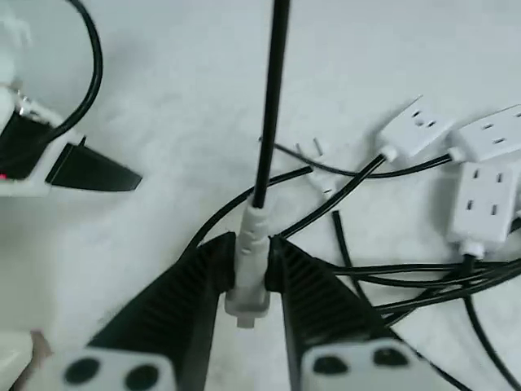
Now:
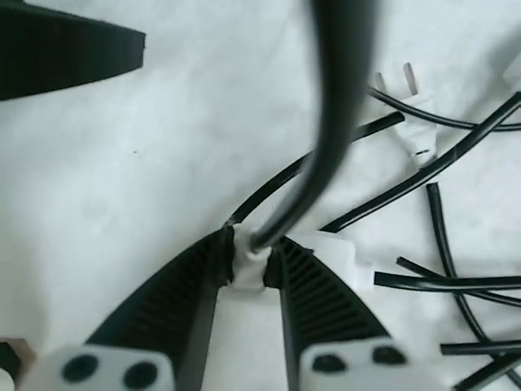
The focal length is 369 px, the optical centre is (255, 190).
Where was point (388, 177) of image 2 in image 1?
[308, 208]
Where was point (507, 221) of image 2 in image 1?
[384, 233]
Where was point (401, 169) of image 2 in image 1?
[316, 202]
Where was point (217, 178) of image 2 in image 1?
[192, 213]
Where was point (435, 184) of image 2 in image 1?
[337, 211]
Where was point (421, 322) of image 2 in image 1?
hidden
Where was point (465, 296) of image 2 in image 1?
[359, 281]
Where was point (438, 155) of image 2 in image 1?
[336, 192]
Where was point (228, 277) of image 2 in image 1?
on the gripper
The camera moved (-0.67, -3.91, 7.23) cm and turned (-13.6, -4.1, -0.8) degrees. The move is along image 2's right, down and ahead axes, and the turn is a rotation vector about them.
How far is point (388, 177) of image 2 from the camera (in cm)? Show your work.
In image 1: (308, 208)
Lens distortion: small
Corrected for the turn = (308, 208) rotated by (13.6, 4.1, 0.8) degrees = (337, 120)
Disparity in y = 120 - 177 = -57 px
Pixels from centre = 120 - 190 = -70 px
Depth = (focal length · move down - pixels from centre · move ahead) / disparity = (369 · (-3.91) - (-70) · 7.23) / (-57) = (-1442.79 - (-506.1)) / (-57) = -936.69 / (-57) = 16.4 cm
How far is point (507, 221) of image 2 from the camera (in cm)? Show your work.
In image 1: (384, 233)
Lens distortion: small
Corrected for the turn = (384, 233) rotated by (13.6, 4.1, 0.8) degrees = (415, 147)
Disparity in x = 415 - 507 = -92 px
Pixels from centre = 415 - 255 = 160 px
Depth = (focal length · move right - pixels from centre · move ahead) / disparity = (369 · (-0.67) - 160 · 7.23) / (-92) = (-247.23 - 1156.8) / (-92) = -1404.03 / (-92) = 15.3 cm
